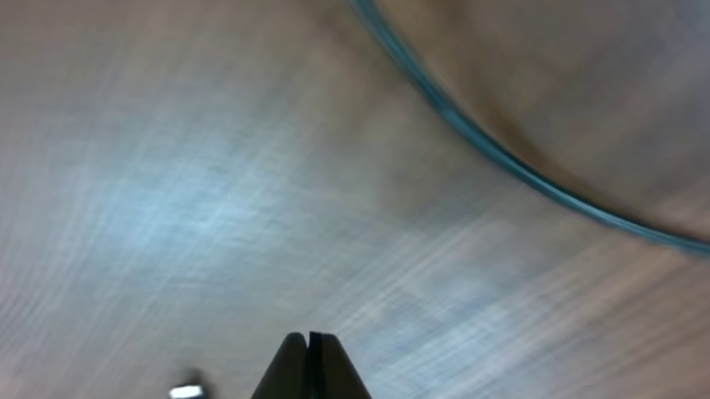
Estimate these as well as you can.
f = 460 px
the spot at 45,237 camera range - 14.0 cm.
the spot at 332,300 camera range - 13.2 cm.
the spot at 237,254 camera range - 12.9 cm.
